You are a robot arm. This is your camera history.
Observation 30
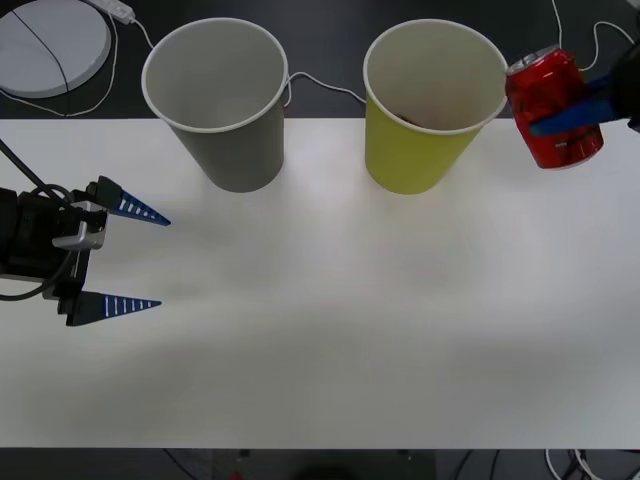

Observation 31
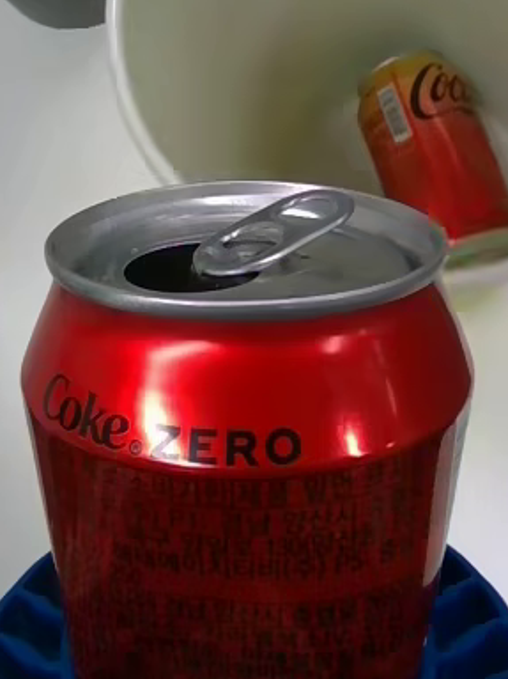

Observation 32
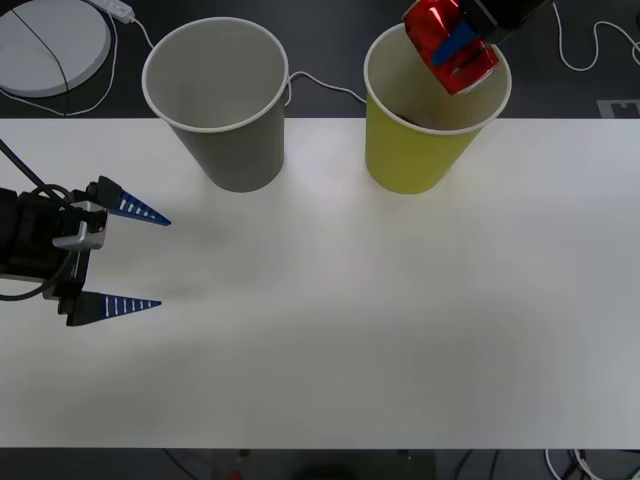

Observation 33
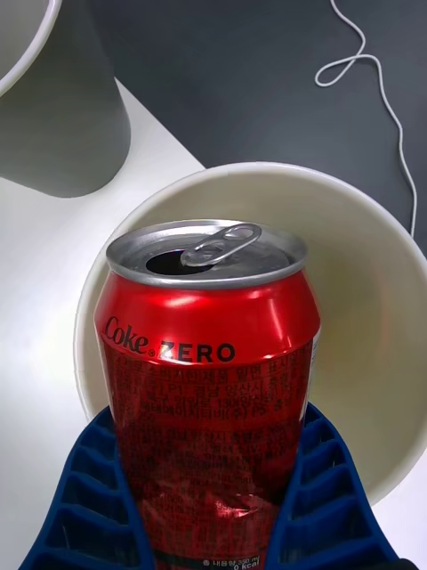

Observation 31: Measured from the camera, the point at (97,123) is 49.8 cm away.
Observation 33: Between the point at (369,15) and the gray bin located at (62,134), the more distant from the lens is the point at (369,15).
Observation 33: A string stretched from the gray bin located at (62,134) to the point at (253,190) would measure 17.9 cm.
